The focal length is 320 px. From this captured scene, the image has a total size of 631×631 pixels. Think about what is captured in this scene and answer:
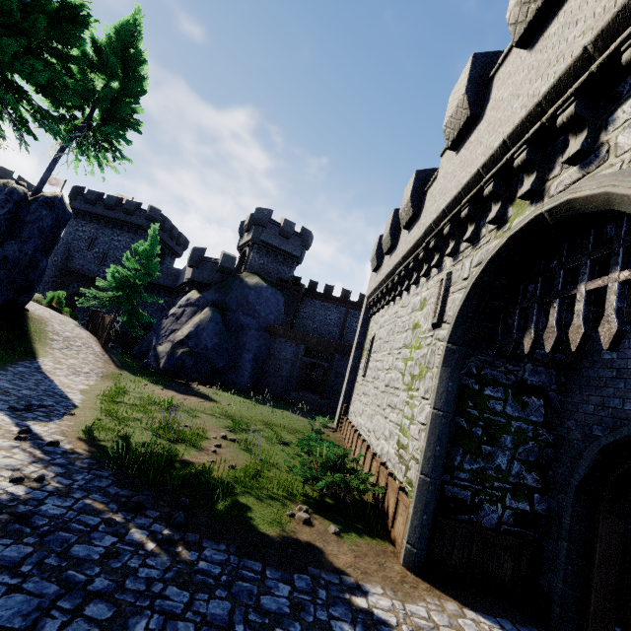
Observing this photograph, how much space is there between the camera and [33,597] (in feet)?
11.8

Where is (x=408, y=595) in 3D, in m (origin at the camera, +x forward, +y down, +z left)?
(5.42, 4.82, -1.60)

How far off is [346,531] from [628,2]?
9.67 metres

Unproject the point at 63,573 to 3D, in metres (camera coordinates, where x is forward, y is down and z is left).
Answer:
(4.02, 3.29, 3.21)

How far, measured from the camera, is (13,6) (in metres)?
11.2

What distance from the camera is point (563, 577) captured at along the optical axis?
5605 mm

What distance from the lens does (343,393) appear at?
19.1 m

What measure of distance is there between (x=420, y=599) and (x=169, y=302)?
40712mm

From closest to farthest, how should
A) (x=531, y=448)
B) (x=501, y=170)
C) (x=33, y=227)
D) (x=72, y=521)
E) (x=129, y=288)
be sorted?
(x=72, y=521)
(x=501, y=170)
(x=531, y=448)
(x=33, y=227)
(x=129, y=288)

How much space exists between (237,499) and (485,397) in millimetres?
6034

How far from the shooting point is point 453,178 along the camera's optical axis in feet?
28.7

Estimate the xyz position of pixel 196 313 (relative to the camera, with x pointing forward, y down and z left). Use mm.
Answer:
(26719, -209, 10061)

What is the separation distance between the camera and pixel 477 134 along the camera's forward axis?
25.3 ft

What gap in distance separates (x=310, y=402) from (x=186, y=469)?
688 inches

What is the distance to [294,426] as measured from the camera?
53.8ft

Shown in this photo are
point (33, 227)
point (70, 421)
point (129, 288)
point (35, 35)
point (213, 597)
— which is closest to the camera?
point (213, 597)

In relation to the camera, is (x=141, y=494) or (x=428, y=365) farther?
(x=428, y=365)

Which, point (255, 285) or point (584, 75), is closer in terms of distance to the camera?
point (584, 75)

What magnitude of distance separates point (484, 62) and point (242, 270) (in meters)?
26.9

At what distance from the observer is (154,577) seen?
171 inches

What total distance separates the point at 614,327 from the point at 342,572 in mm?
5736

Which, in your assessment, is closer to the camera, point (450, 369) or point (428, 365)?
point (450, 369)

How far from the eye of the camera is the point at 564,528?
19.1 ft
